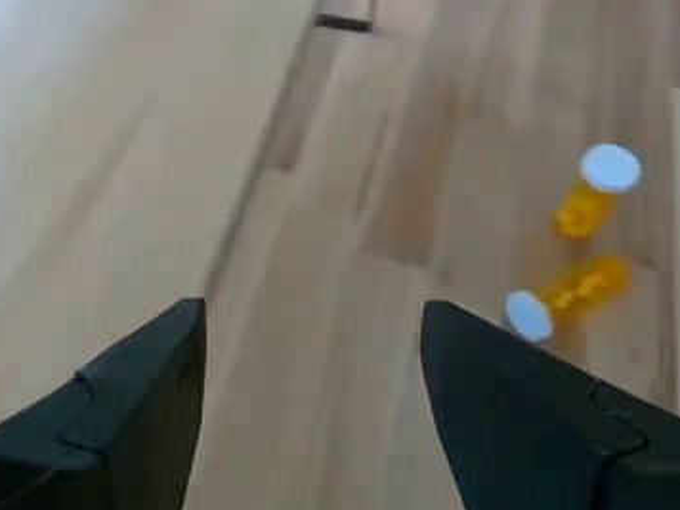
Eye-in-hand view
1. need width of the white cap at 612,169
Roughly 2.8 cm.
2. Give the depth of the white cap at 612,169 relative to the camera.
Approximately 31.1 cm.
